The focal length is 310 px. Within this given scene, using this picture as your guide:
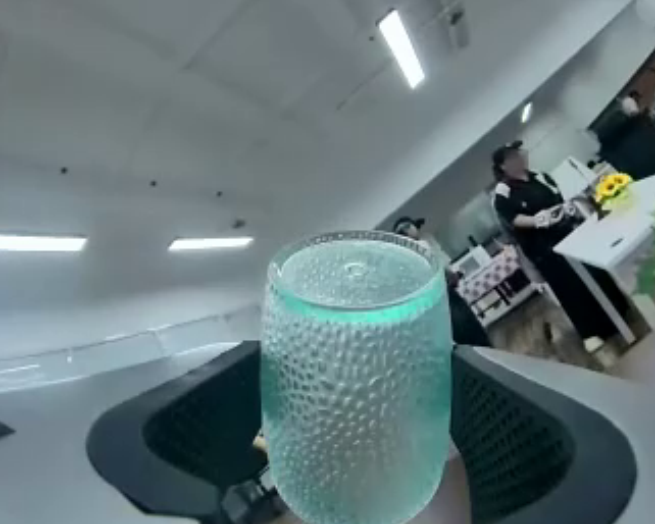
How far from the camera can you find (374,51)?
320.5 cm

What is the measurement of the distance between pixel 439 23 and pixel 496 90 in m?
1.297

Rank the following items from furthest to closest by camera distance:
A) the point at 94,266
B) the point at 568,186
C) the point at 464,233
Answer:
the point at 464,233
the point at 94,266
the point at 568,186

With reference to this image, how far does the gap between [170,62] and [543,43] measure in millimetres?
4854

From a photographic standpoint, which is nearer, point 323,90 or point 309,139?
point 323,90

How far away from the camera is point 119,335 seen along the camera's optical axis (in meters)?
3.320

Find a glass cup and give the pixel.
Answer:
(354,384)

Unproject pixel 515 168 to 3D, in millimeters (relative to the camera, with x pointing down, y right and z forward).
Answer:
(-603, 1289, 1801)

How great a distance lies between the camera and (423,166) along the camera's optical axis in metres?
4.124

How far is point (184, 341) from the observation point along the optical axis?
394.0cm

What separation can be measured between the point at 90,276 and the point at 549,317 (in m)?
5.070

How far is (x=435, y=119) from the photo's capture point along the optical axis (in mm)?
3922

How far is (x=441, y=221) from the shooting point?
5121 mm

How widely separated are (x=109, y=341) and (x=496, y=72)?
6.084 m

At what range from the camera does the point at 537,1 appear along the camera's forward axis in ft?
9.454

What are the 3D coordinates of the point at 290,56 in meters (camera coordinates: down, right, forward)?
(-2.128, -0.434, 2.750)

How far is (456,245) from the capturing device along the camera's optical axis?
5132 mm

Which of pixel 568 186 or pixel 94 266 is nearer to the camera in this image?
pixel 568 186
